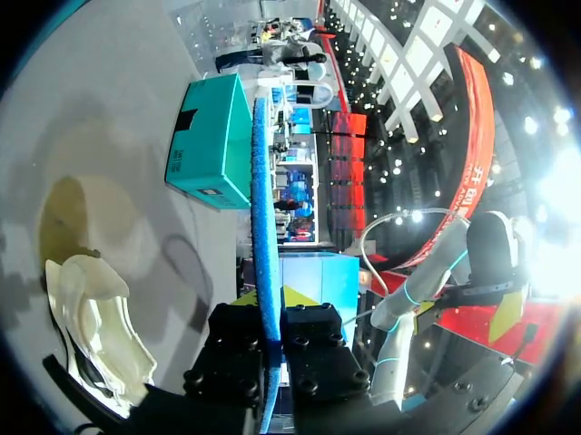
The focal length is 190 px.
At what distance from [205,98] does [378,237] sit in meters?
7.16

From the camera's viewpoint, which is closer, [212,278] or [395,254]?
[212,278]

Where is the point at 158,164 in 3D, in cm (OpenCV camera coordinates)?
(-26.1, -10.9, 32.6)

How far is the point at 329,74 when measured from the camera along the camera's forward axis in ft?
16.80

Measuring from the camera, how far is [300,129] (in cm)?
683.3

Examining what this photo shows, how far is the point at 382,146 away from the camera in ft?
19.98

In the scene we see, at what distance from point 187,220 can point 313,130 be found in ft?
24.17

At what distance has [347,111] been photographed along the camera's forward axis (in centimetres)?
657.1

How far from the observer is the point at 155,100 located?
27.2 centimetres

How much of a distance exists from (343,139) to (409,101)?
3219 millimetres

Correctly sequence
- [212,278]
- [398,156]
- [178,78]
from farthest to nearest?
[398,156] > [212,278] > [178,78]

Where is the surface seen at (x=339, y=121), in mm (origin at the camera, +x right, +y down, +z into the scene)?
(2160, -3753, 6709)

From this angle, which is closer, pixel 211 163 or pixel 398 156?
pixel 211 163

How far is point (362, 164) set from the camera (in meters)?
6.77

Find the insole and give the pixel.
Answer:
[262,227]

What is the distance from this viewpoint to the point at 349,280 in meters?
2.22

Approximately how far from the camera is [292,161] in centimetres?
696.6

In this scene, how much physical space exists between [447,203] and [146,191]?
5.25m

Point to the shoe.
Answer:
(99, 318)
